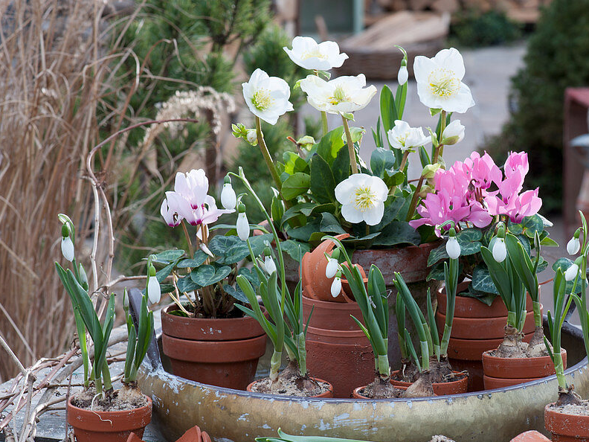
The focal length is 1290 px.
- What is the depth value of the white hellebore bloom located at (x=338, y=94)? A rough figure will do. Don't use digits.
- one hundred eleven centimetres
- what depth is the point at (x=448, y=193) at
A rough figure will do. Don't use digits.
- one hundred thirteen centimetres
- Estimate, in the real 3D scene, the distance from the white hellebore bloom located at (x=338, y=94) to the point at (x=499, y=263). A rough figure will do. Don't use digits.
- twenty centimetres
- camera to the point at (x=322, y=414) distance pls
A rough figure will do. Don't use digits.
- one hundred three centimetres
